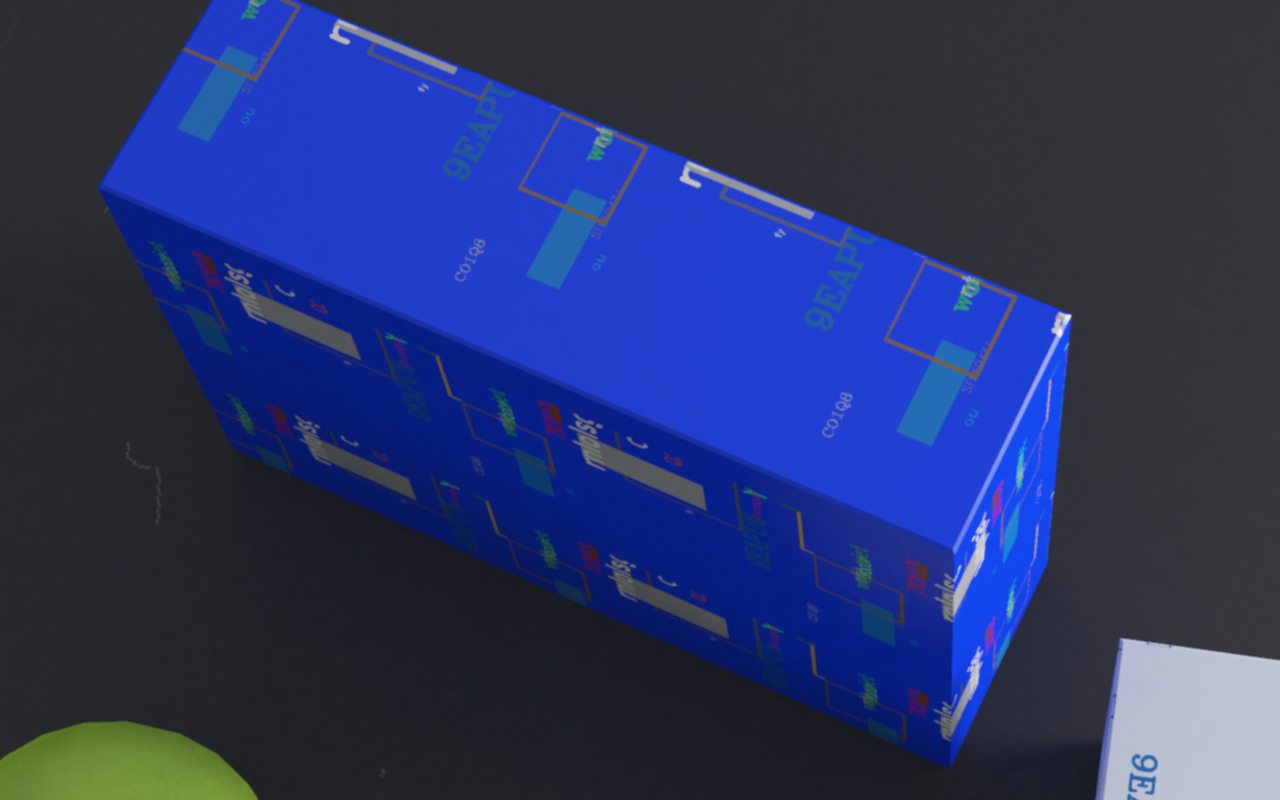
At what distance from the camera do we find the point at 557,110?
27.70 inches

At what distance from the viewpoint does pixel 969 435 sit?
0.666 meters

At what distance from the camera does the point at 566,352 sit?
0.681 m

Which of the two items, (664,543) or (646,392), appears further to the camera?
(664,543)

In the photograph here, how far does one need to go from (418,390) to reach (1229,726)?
0.639 ft

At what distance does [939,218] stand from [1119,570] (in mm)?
108

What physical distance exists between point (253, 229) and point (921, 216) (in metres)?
0.223

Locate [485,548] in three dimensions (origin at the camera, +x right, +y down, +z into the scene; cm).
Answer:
(-3.9, 3.7, 81.6)

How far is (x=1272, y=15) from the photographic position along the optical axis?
87.0 centimetres

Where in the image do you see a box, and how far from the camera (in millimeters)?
[602, 364], 679 millimeters

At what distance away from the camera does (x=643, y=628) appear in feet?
2.666

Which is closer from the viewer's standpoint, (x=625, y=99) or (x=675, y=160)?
(x=675, y=160)

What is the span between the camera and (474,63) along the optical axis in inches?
34.82

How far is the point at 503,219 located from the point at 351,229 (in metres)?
0.033

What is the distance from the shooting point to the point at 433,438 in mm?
754

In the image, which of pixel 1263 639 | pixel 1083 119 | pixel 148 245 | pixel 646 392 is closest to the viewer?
pixel 646 392

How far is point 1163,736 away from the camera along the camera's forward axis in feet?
2.343

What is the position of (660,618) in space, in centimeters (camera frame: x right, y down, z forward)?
(0.5, 5.4, 79.7)
